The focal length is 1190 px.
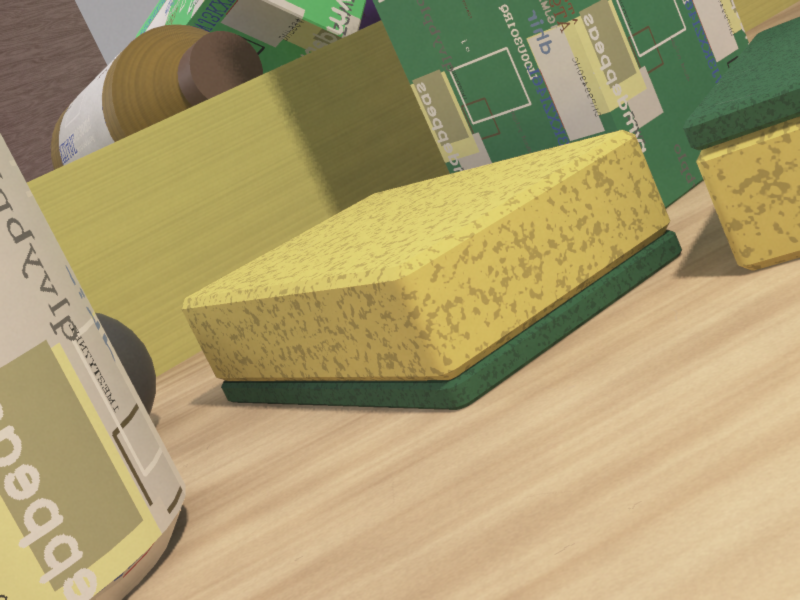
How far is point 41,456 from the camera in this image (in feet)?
0.65

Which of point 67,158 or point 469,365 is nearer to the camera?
point 469,365

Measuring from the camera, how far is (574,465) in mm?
181

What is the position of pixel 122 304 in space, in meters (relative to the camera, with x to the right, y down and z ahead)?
(-0.091, 0.001, 0.393)

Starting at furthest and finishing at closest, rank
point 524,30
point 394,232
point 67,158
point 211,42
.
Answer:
point 67,158 > point 211,42 > point 524,30 > point 394,232

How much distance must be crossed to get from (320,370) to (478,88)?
0.10 meters

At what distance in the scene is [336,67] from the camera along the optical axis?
44.2 centimetres

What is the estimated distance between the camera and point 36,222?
0.22 m

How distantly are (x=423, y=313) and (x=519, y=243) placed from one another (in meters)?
0.03

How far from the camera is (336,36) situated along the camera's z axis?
525 mm

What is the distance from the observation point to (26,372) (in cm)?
20.1

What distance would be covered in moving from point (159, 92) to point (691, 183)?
0.23 meters

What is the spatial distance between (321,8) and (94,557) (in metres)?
0.36

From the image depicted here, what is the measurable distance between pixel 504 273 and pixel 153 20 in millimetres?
470

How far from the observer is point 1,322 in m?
0.20

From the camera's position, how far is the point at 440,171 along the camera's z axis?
46.5 cm

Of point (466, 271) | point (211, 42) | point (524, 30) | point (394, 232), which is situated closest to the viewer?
point (466, 271)

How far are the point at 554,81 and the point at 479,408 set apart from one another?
113 millimetres

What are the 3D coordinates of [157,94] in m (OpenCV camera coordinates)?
(-0.094, -0.080, 0.466)

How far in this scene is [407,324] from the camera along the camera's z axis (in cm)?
22.7

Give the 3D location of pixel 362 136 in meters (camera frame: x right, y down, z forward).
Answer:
(-0.014, -0.061, 0.446)

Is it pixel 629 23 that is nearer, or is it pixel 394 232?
pixel 394 232
